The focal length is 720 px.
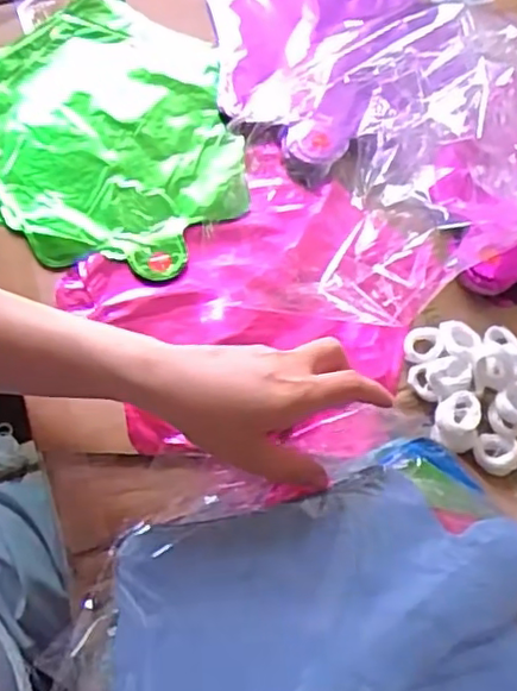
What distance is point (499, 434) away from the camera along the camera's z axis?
0.478 metres

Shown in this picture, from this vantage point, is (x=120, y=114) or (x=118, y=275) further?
(x=120, y=114)

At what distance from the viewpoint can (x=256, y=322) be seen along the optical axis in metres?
0.510

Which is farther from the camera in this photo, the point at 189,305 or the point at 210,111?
the point at 210,111

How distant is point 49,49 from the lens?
60.4 centimetres

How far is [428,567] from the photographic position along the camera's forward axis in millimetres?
398

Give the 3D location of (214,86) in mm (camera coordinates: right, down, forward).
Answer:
(-37, -218, 595)

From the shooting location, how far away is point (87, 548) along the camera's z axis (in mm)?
444

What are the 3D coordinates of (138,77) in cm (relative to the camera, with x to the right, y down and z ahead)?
(-10.1, -22.6, 59.5)

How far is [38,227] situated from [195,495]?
22.9 cm

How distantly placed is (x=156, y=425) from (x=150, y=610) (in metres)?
0.127

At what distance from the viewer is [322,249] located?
21.24 inches

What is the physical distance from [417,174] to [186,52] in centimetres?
22.8

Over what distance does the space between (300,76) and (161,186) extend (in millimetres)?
146

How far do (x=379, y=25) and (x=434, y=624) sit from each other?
403 mm

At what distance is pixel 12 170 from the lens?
550 mm

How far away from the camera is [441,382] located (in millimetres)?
485

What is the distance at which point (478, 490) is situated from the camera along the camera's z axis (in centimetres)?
44.3

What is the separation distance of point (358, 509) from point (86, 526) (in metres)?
0.166

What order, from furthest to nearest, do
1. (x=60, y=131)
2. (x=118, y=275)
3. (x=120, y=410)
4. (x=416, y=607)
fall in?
1. (x=60, y=131)
2. (x=118, y=275)
3. (x=120, y=410)
4. (x=416, y=607)

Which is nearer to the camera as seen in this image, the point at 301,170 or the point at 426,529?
the point at 426,529

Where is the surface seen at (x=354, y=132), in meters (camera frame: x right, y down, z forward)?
(0.077, -0.169, 0.567)

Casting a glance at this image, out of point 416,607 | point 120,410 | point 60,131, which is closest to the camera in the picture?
point 416,607
